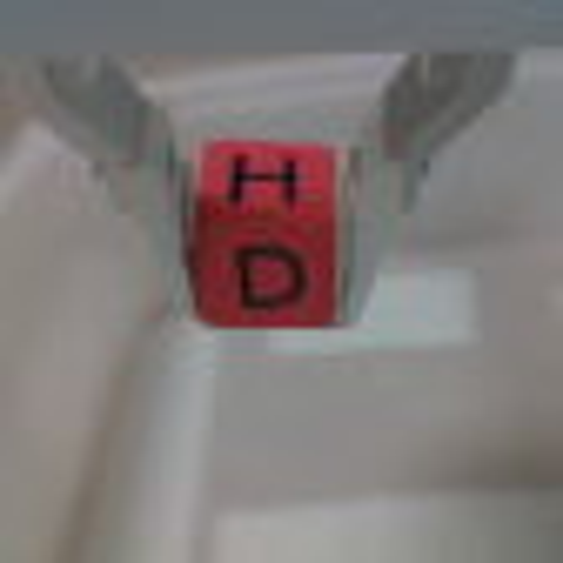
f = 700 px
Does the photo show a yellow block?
no
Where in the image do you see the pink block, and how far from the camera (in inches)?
[264, 237], 6.5 inches
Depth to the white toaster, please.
This image doesn't seem to have a white toaster in it.
